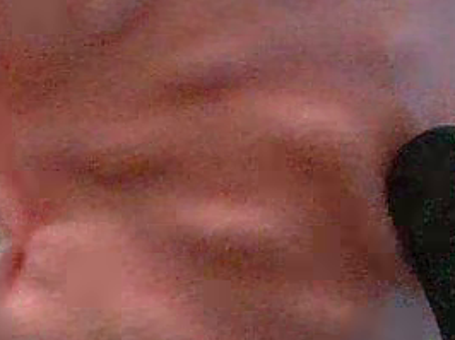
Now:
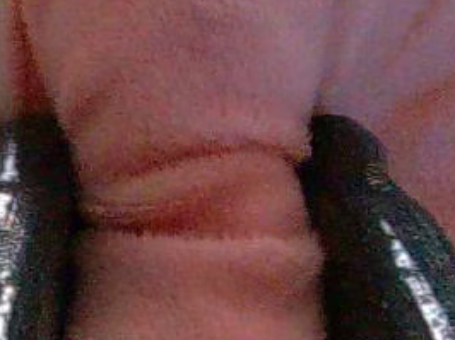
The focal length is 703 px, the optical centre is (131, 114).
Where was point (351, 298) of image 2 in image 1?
on the gripper
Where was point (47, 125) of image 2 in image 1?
moved
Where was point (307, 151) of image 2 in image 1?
moved
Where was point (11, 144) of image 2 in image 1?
on the gripper
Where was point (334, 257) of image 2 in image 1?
on the gripper
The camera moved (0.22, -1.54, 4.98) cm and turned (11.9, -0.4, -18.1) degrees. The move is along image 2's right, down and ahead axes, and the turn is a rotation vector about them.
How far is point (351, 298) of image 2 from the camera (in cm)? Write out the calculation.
In image 1: it moves with the camera, so can't triangulate
Depth by eye ≈ 7.2 cm
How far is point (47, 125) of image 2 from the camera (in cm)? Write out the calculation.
In image 1: it moved, so can't triangulate
Depth by eye ≈ 8.6 cm
